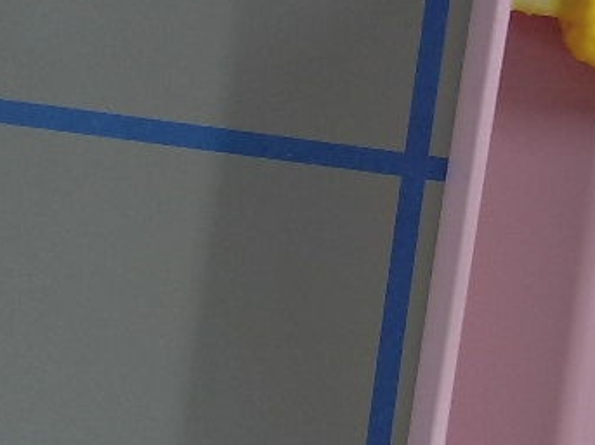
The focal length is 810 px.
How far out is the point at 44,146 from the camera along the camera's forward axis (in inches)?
13.13

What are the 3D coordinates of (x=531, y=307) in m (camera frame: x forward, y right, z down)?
(0.326, 0.095, 0.034)

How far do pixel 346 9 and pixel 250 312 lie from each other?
130 millimetres

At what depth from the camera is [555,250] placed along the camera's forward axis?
1.069ft

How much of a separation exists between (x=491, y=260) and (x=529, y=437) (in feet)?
0.242

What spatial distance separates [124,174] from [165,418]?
0.102 metres

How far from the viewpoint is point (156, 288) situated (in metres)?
0.332

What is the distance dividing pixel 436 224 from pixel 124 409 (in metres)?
0.150

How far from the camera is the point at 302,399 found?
0.331 metres

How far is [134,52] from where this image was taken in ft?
1.093

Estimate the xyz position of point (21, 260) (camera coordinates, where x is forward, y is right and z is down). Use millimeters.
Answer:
(333, -114, 16)

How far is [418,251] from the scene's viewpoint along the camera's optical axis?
0.330 meters

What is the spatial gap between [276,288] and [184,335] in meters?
0.043

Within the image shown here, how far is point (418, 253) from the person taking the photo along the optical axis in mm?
330

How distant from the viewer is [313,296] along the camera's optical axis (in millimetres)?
331

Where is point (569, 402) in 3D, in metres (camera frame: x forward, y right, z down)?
(0.325, 0.110, 0.073)

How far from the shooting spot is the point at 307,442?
0.331m

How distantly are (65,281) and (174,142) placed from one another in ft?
0.239
